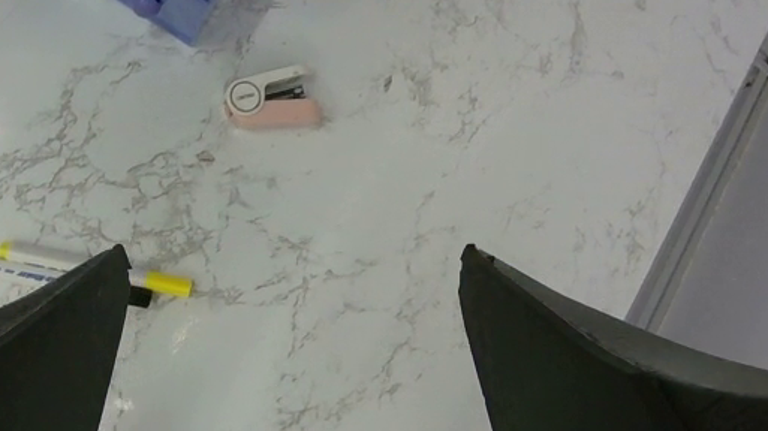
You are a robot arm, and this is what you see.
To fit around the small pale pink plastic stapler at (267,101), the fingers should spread 4 cm.
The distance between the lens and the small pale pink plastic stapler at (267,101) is 40 cm.
